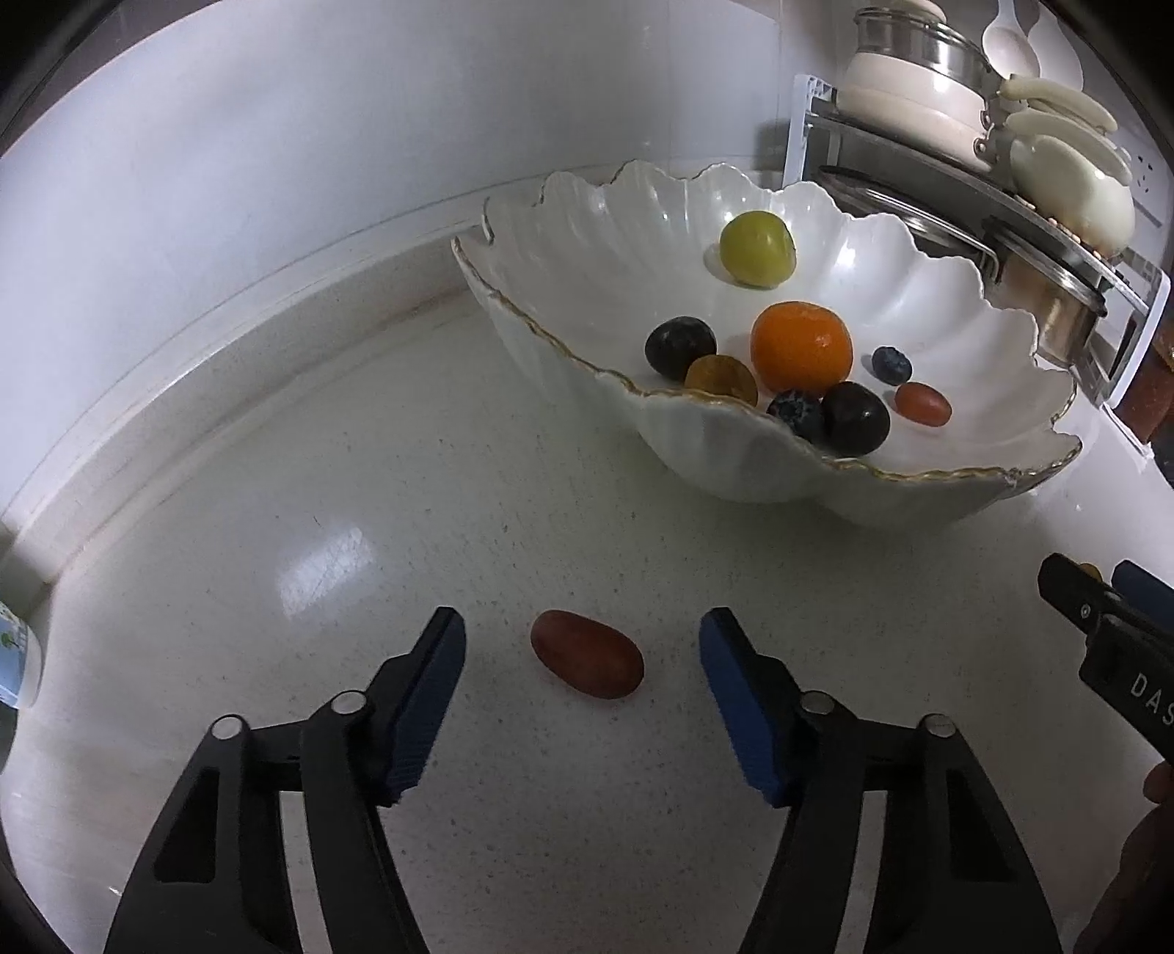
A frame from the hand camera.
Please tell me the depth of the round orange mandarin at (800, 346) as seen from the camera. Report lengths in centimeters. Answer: 15.1 cm
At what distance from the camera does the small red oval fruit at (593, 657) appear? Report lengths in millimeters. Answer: 109 mm
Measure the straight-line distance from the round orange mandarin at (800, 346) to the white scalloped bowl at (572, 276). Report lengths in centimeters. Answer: 11.8 cm
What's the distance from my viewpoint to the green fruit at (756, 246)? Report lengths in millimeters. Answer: 214 mm
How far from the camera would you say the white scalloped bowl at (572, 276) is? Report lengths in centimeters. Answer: 20.8 cm
